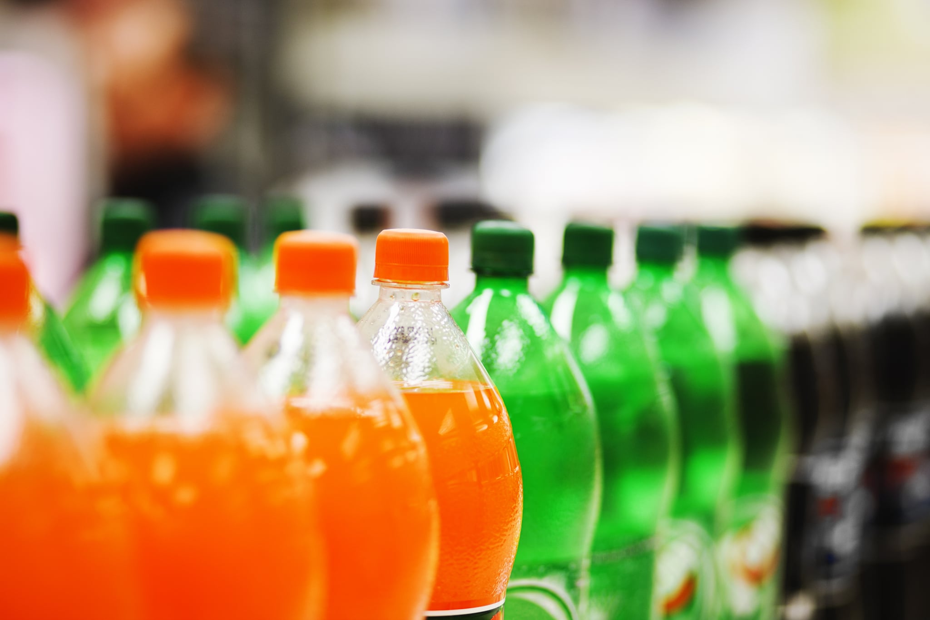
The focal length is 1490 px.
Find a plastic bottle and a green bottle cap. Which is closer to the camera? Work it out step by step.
Plastic bottle: pixel (110, 285), depth ≈ 83.3 cm
Green bottle cap: pixel (501, 248), depth ≈ 66.9 cm
Compare the depths: 66.9 < 83.3
Closer: green bottle cap
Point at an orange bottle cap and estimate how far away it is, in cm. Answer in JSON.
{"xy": [185, 268], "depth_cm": 47.5}
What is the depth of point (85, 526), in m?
0.447
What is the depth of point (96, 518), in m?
0.449
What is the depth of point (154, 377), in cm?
48.1
